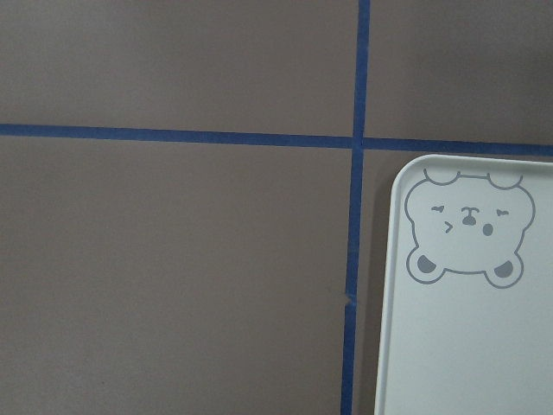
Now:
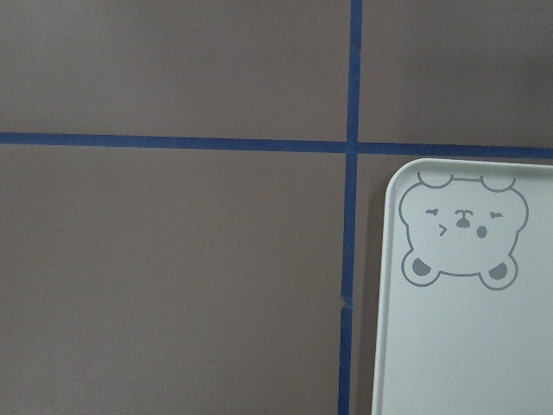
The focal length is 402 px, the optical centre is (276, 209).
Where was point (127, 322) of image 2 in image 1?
[130, 317]
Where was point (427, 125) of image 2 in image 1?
[434, 121]
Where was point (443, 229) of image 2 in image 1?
[449, 226]
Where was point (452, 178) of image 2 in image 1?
[458, 175]
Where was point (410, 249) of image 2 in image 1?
[416, 246]
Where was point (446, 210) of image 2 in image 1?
[452, 207]
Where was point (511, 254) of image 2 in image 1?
[516, 252]
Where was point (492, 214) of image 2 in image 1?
[499, 212]
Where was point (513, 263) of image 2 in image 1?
[519, 261]
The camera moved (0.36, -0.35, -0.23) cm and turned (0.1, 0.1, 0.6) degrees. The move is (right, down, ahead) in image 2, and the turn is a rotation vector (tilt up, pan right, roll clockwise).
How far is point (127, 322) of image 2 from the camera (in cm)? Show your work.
Same point in image 1: (130, 317)
Lens distortion: small
With the camera's turn undone = (130, 317) rotated by (-0.1, -0.1, -0.6) degrees = (130, 319)
Parallax in x = 130 − 127 = 3 px, too small to triangulate
Depth ≈ 35.2 cm
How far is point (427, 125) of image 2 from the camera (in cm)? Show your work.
Same point in image 1: (434, 121)
Lens distortion: small
With the camera's turn undone = (434, 121) rotated by (-0.1, -0.1, -0.6) degrees = (432, 120)
Parallax in x = 432 − 427 = 5 px, too small to triangulate
Depth ≈ 34.7 cm
